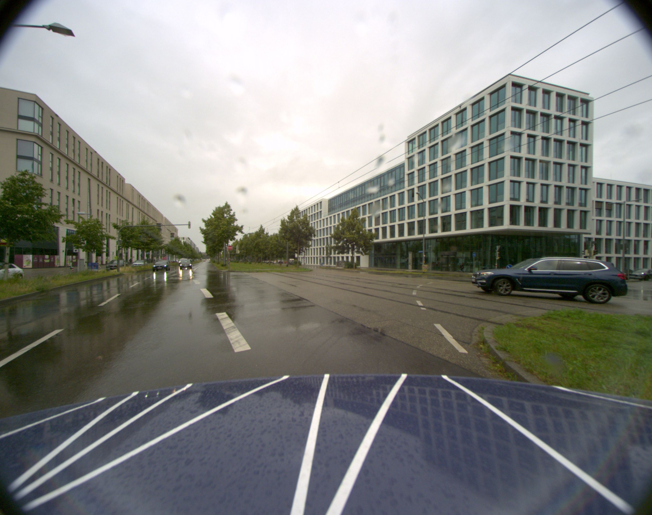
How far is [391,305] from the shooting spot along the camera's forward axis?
25.6 feet

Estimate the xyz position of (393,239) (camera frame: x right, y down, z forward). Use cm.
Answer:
(1498, -470, 5159)

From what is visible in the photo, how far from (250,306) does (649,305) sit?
1590 cm

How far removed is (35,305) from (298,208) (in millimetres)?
31744

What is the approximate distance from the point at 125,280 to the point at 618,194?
278ft

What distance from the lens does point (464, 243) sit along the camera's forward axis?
5591 centimetres

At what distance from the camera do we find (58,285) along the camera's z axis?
514 inches

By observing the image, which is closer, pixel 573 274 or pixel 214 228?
pixel 573 274

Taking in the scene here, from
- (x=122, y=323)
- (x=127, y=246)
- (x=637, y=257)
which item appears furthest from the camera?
(x=637, y=257)

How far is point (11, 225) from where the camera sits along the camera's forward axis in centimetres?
1172

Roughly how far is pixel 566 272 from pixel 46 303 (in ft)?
73.5

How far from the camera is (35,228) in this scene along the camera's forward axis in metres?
12.7

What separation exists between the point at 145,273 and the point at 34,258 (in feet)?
53.3

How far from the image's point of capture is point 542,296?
8.99 m

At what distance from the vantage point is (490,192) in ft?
112

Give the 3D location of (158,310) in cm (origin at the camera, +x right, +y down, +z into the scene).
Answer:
(-534, 159, 726)

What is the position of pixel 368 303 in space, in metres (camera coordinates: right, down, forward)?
(1.47, 1.54, 8.13)

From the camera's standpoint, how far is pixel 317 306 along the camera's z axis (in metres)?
7.56

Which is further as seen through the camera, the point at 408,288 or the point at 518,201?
the point at 518,201

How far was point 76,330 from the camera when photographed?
5.38m

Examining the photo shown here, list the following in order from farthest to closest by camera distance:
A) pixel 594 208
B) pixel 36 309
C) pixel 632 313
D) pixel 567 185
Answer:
1. pixel 594 208
2. pixel 567 185
3. pixel 36 309
4. pixel 632 313

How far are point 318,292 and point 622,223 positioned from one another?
6688cm

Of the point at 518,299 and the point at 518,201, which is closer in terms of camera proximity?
the point at 518,299
